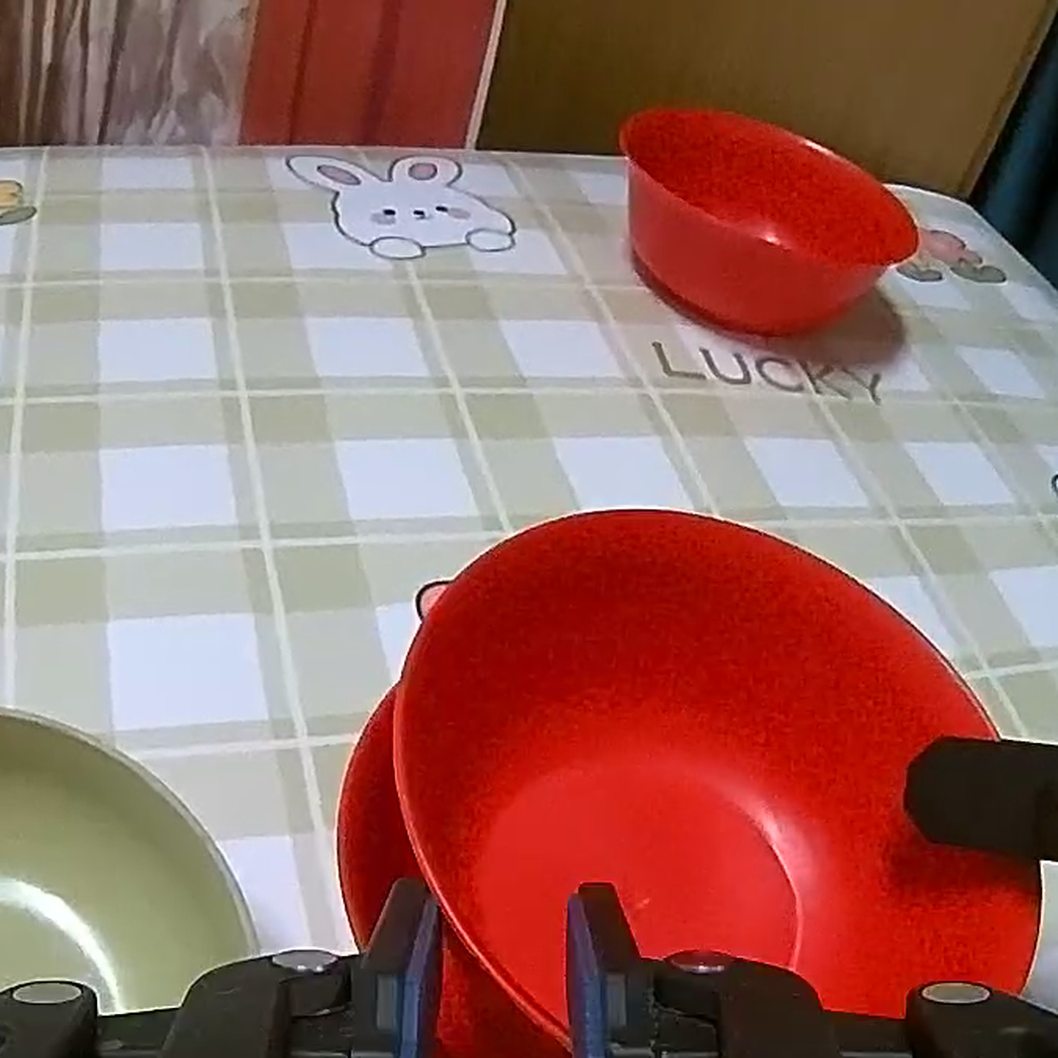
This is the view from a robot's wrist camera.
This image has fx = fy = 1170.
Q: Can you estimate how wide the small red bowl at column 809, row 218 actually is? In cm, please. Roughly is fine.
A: 8 centimeters.
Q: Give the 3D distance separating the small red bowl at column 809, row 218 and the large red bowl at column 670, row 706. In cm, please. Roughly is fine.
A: 26 centimeters.
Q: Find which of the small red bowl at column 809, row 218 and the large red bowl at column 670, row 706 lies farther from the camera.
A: The small red bowl.
